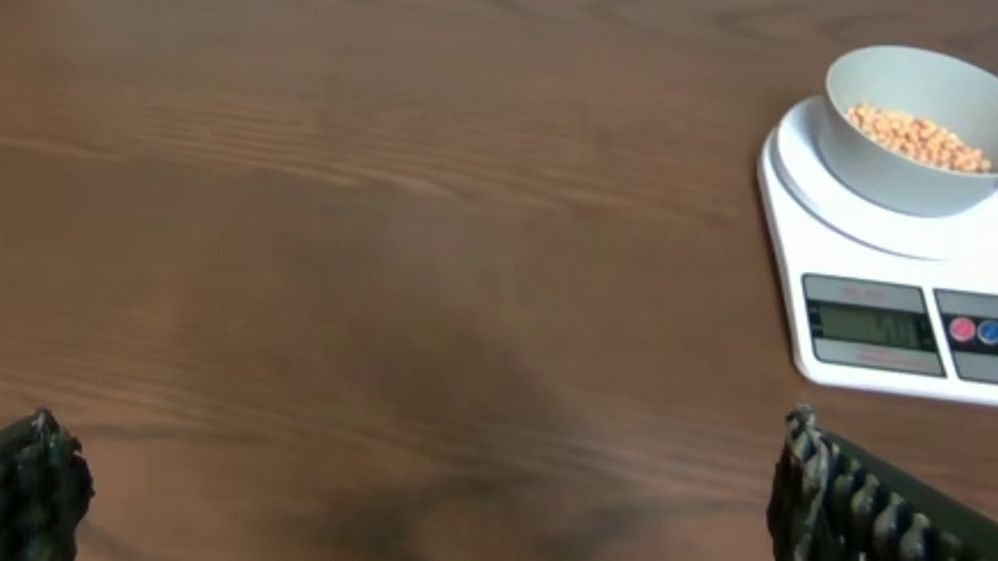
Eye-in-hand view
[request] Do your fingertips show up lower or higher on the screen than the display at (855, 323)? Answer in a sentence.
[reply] In the camera image, the fingertips appear lower than the display at (855, 323).
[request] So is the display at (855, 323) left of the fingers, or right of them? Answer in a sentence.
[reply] For alignment with the display at (855, 323), the direction of travel is right.
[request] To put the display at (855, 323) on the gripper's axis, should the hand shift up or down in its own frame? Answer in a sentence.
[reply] In the gripper's frame, the vertical direction toward the display at (855, 323) is down.
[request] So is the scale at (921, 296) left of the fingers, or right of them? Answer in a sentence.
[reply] For alignment with the scale, the direction of travel is right.
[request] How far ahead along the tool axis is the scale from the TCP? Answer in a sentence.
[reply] Looking down the gripper's axis, the fingertips are behind the scale by 0.276m.
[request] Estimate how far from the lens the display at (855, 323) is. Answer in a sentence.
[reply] The distance between the lens and the display at (855, 323) is 0.400m.
